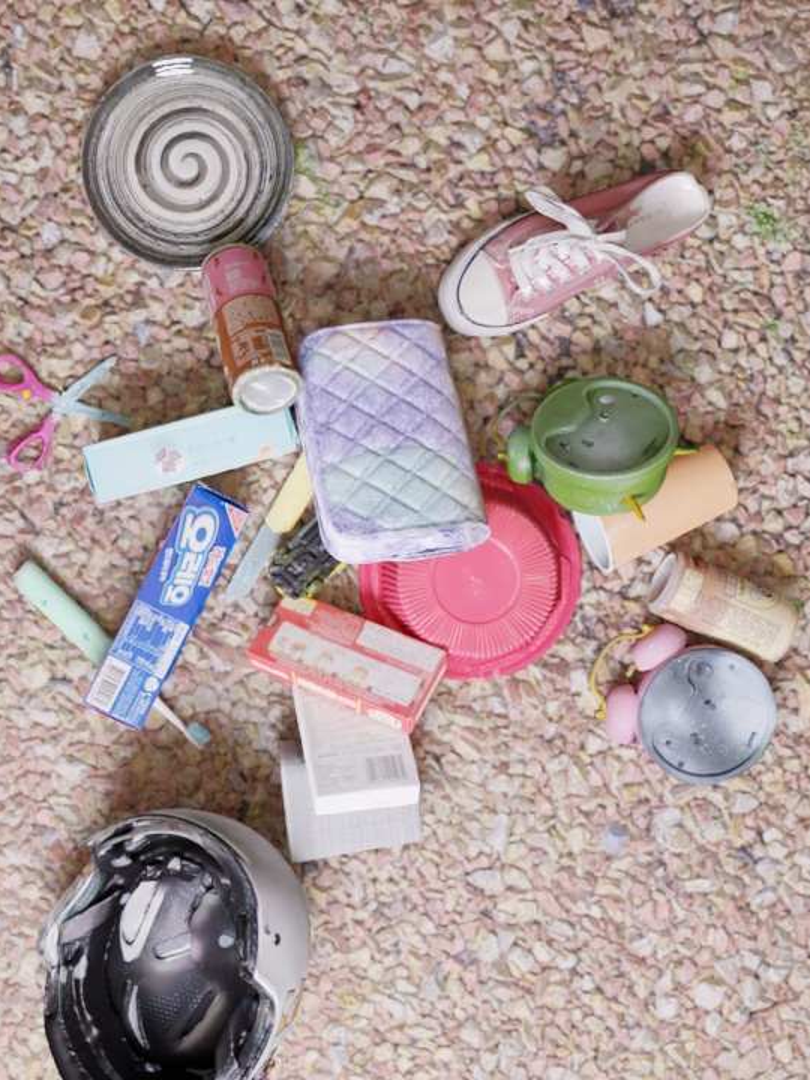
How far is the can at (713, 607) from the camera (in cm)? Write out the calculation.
Edges: (652, 578), (793, 637)
True size ≈ 13.0 cm
Size in the image = sqrt((793 - 652)^2 + (637 - 578)^2) = 153 px
Focal length ≈ 1380 px
Depth = focal length * true size / size in the image = 1380 * 13.0 / 153 = 117.3 cm
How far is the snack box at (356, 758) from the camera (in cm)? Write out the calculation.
Edges: (319, 694), (319, 815)
True size ≈ 10.0 cm
Size in the image = 815 - 694 = 121 px
Depth = focal length * true size / size in the image = 1380 * 10.0 / 121 = 114.0 cm
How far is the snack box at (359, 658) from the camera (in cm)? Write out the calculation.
Edges: (264, 625), (431, 694)
True size ≈ 15.0 cm
Size in the image = sqrt((431 - 264)^2 + (694 - 625)^2) = 181 px
Depth = focal length * true size / size in the image = 1380 * 15.0 / 181 = 114.4 cm
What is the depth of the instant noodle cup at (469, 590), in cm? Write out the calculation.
Edges: (377, 623), (536, 485)
True size ≈ 17.8 cm
Size in the image = sqrt((536 - 377)^2 + (623 - 485)^2) = 211 px
Depth = focal length * true size / size in the image = 1380 * 17.8 / 211 = 116.4 cm
